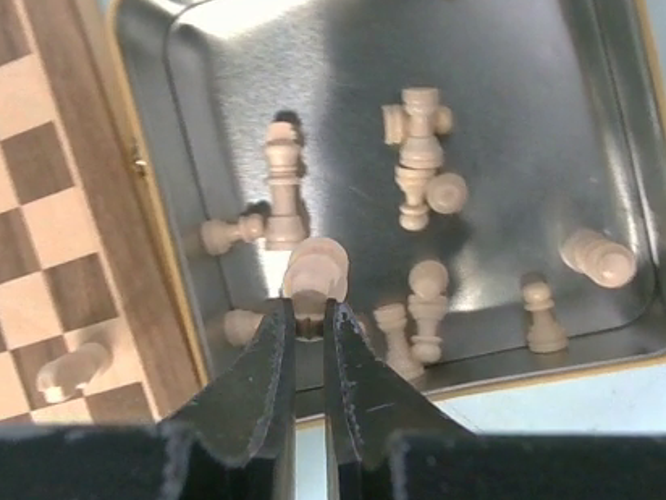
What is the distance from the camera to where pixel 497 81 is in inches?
10.27

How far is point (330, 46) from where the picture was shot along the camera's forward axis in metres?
0.27

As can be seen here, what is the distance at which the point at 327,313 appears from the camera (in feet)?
0.44

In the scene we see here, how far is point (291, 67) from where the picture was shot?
0.27m

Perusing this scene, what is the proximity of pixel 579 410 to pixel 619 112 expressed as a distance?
0.13 m

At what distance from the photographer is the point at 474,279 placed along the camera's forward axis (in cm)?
27.1

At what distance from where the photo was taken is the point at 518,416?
0.919ft

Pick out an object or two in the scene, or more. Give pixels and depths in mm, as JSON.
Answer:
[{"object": "yellow tin", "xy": [634, 141], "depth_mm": 249}]

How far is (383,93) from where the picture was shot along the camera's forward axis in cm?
26.9

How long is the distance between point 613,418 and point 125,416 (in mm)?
215

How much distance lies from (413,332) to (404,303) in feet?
0.04

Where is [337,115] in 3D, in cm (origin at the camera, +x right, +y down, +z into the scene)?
(0.2, -5.8, 27.3)

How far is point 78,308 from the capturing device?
28.1 cm

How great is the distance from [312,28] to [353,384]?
21.1 centimetres

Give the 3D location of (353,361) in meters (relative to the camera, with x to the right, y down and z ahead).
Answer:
(0.003, 0.018, 0.102)

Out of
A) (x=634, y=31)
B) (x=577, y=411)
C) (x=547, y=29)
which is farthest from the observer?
(x=577, y=411)

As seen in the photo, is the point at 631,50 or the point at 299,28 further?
the point at 299,28

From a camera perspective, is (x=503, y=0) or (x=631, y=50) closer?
(x=631, y=50)
